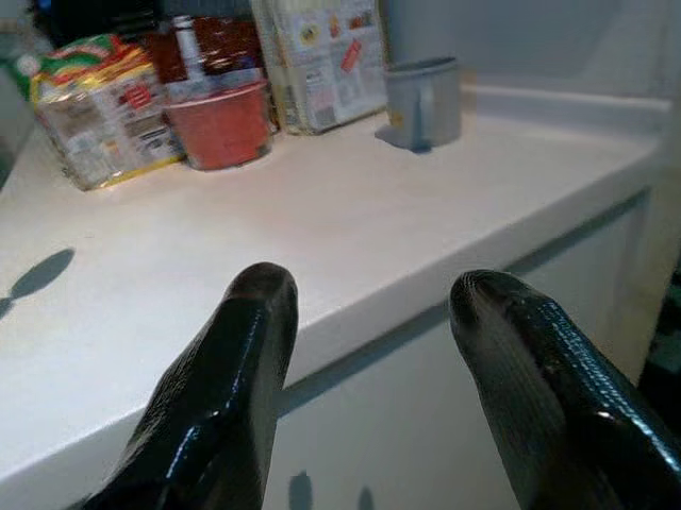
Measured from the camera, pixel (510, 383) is 7 centimeters away.
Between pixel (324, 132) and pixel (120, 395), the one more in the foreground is pixel (120, 395).
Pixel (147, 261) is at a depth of 34 centimeters.
